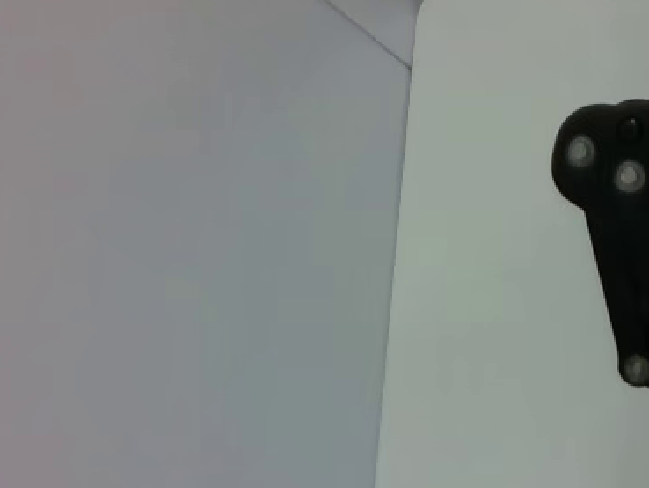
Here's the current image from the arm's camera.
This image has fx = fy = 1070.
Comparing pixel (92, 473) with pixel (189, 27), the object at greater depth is pixel (189, 27).
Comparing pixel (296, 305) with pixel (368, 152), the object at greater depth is pixel (368, 152).
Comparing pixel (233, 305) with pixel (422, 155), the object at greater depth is pixel (422, 155).
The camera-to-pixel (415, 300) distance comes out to 557 millimeters.
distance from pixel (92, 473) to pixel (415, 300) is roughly 209 millimeters
